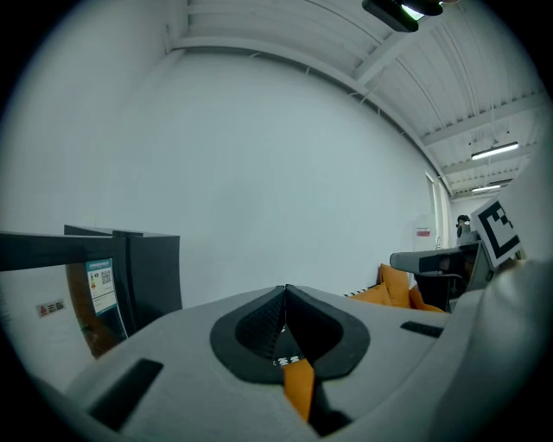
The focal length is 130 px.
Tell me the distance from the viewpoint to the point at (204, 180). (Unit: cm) I'd say 59.7 cm.
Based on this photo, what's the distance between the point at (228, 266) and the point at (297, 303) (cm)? approx 61.7 cm
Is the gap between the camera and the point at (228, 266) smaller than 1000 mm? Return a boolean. True
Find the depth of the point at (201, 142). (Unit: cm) 59.4 cm, roughly.
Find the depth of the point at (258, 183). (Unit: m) About 0.687 m from the camera.
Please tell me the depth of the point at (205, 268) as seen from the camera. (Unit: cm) About 57.7 cm from the camera.
